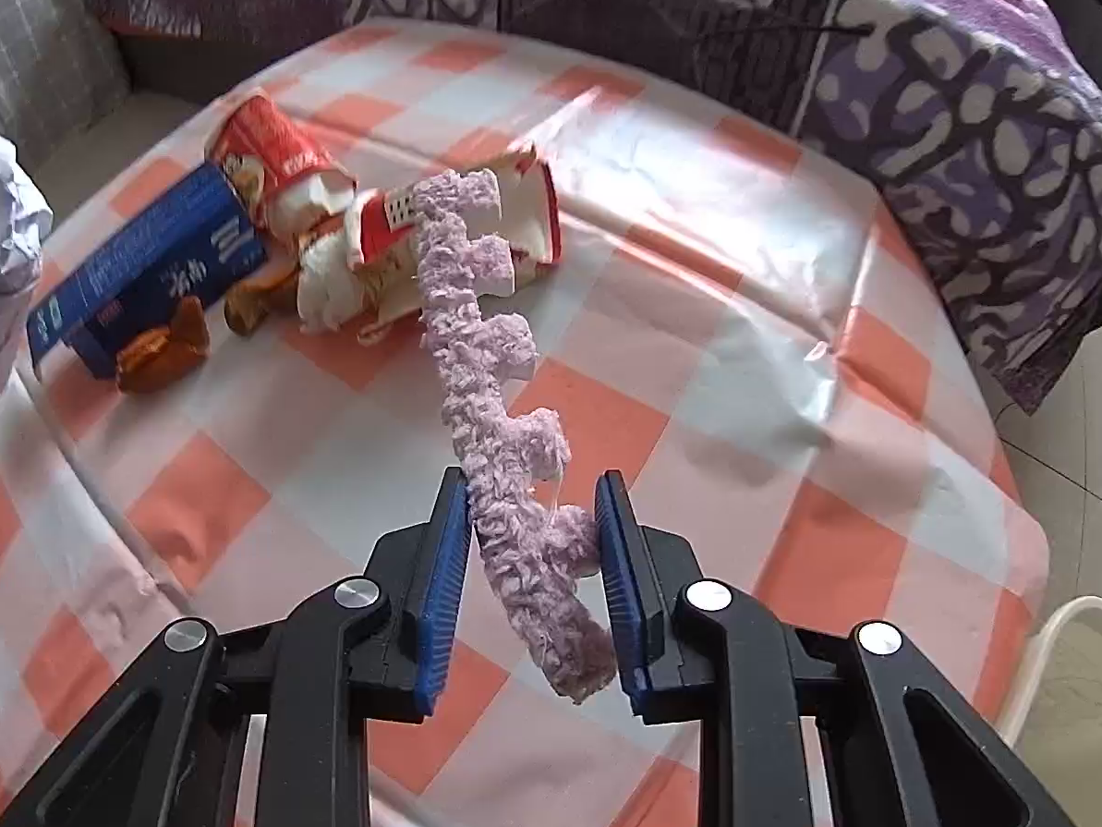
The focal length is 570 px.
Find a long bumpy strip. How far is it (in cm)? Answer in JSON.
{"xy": [534, 552], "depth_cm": 10.3}
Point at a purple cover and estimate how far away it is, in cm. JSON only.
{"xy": [877, 34], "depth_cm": 29.5}
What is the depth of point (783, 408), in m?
0.206
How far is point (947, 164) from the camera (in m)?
0.299
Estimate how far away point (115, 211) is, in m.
0.308
